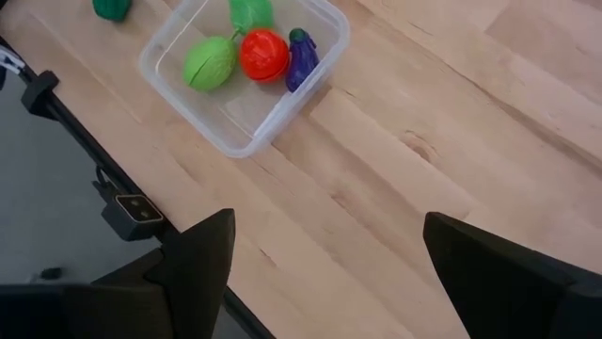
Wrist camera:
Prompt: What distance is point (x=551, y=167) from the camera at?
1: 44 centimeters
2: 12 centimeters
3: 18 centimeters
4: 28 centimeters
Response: 4

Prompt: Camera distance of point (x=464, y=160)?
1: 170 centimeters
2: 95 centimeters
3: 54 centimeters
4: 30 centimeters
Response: 4

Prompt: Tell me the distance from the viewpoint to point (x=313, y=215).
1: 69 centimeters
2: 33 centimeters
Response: 2

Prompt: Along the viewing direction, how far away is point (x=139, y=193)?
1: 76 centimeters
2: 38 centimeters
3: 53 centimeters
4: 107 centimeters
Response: 2

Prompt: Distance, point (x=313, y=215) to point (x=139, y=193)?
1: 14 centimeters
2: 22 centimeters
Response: 2

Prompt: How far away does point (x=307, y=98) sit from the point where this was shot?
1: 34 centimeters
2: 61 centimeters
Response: 1

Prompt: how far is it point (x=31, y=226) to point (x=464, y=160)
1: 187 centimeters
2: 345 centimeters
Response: 1

